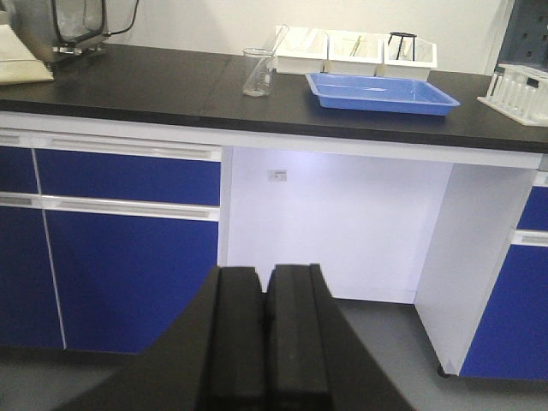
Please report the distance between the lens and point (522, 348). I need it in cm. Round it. 108cm
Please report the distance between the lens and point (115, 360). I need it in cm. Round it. 118cm
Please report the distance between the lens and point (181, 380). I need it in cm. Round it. 7cm
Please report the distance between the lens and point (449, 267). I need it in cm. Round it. 122cm
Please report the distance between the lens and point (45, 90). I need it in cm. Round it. 89cm
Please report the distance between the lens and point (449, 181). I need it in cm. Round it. 125cm
